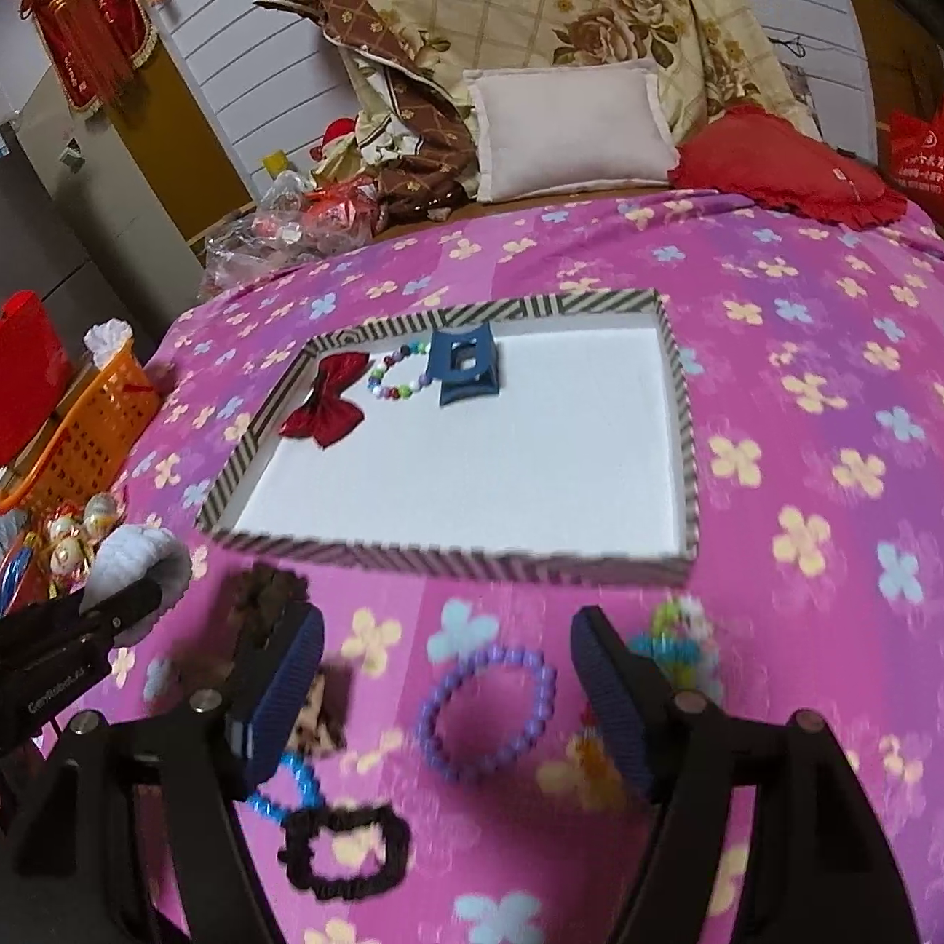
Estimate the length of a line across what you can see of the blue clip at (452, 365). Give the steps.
Actual size ~ 5.2 cm
Endpoints: (426, 370), (496, 359)
Size in pixels = sqrt((496 - 426)**2 + (370 - 359)**2) = 71 px
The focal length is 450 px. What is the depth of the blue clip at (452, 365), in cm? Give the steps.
Distance from the camera = focal length * actual size / size in pixels = 450 * 5.2 / 71 = 33.0 cm
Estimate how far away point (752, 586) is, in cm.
17.9
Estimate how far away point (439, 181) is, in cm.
70.6
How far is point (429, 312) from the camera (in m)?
0.360
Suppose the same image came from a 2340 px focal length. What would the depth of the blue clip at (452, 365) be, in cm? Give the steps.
Distance from the camera = focal length * actual size / size in pixels = 2340 * 5.2 / 71 = 171.4 cm
